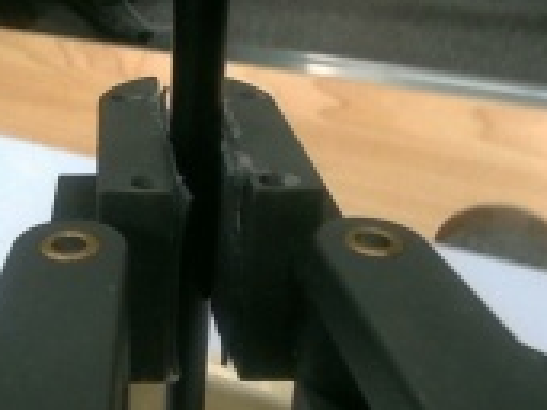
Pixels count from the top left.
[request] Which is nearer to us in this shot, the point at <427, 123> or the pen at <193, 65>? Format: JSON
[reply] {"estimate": "pen at <193, 65>"}
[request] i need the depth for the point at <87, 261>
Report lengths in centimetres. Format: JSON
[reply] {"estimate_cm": 7.1}
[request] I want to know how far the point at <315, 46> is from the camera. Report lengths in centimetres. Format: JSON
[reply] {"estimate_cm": 137.9}
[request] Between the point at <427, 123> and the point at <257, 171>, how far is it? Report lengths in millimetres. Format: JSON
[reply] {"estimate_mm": 275}
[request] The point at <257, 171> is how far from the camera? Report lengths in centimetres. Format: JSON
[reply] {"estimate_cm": 8.6}
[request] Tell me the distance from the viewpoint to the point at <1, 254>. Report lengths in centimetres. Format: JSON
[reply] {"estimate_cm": 30.4}
